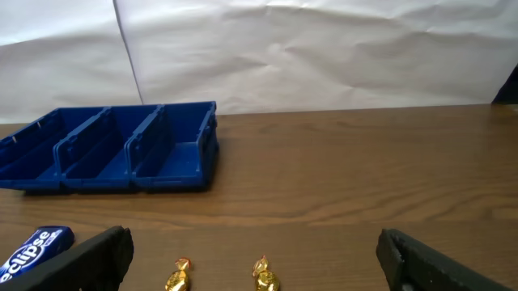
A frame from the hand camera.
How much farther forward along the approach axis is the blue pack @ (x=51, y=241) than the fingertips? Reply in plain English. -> Around 122 millimetres forward.
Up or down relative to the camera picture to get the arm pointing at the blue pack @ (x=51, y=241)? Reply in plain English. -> Down, in the image.
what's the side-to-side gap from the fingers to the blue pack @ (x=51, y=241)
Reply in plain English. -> 222 millimetres to the left.
